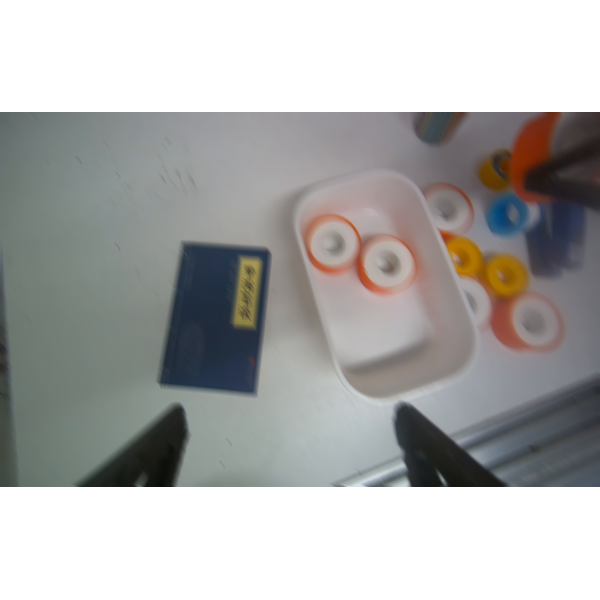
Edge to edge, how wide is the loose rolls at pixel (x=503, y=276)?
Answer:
around 63 millimetres
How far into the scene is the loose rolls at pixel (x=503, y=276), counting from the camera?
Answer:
around 307 millimetres
